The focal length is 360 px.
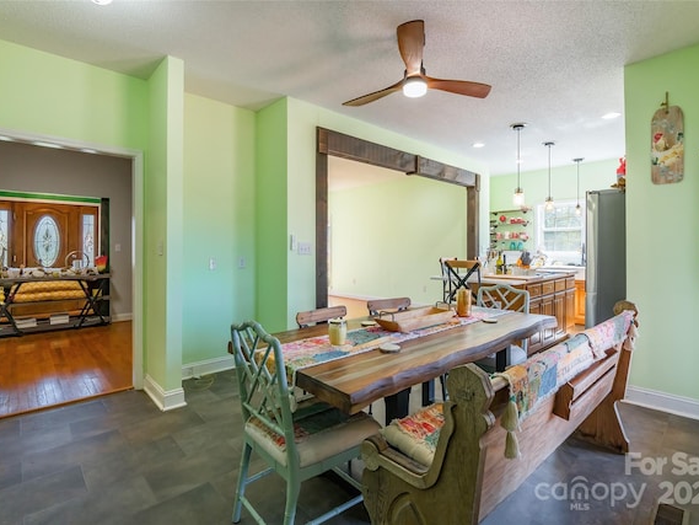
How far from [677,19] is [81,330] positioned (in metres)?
7.47

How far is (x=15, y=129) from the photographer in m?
2.66

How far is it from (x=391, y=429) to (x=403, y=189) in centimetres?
655

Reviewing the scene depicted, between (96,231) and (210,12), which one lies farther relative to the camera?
(96,231)

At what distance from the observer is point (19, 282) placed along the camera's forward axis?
198 inches

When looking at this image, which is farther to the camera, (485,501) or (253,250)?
(253,250)

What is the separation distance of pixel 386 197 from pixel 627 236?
17.4ft

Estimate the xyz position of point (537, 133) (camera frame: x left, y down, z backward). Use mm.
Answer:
(-2410, -1650, -4523)

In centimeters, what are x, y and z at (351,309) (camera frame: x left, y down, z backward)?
(-6, 93, -714)

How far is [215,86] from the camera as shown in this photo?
3316 mm

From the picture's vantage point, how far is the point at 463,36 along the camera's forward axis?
2.45 meters

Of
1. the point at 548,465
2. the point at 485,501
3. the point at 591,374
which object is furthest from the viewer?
the point at 548,465

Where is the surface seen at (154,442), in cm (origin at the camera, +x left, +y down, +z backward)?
(125, 115, -234)

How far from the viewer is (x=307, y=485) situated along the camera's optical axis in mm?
1890

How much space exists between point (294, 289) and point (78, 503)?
215 cm

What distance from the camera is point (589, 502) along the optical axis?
172 centimetres

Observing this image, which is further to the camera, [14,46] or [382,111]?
[382,111]

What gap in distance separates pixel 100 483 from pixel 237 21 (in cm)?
284

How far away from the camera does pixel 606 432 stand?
2144 millimetres

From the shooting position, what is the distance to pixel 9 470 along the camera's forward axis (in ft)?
6.69

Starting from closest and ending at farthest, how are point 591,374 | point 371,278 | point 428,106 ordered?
point 591,374
point 428,106
point 371,278

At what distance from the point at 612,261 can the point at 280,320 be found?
3.20 m

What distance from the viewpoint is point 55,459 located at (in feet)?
7.06
